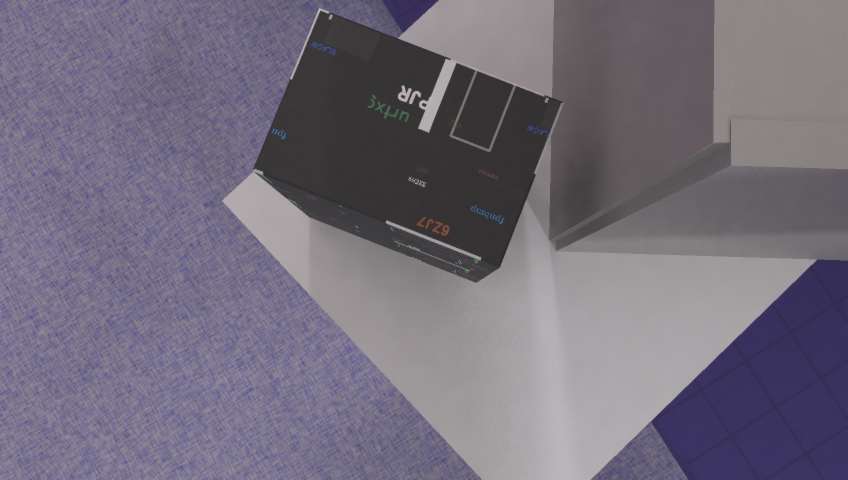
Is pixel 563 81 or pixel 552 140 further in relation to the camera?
pixel 552 140

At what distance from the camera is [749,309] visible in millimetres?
457

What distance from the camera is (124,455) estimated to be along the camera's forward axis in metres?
1.186

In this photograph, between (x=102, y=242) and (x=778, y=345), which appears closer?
(x=778, y=345)

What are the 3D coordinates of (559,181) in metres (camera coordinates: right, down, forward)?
(0.062, -0.027, 0.429)

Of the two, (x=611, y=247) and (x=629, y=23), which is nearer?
(x=629, y=23)

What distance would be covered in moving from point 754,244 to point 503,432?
150 millimetres

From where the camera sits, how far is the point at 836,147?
195 mm

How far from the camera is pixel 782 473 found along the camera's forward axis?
0.452 meters

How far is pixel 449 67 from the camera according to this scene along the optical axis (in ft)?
1.026

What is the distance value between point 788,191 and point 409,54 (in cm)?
13.5

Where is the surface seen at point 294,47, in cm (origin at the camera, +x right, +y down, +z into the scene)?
(-17.0, -25.2, 122.7)

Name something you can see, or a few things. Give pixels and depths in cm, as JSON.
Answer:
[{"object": "box", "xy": [406, 146], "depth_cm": 31.1}]

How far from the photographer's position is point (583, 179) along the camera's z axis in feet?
1.186

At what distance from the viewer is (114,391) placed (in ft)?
3.914

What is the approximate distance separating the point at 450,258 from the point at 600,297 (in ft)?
0.420

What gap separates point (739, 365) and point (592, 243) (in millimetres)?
112

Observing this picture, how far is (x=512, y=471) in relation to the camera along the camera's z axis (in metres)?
0.451
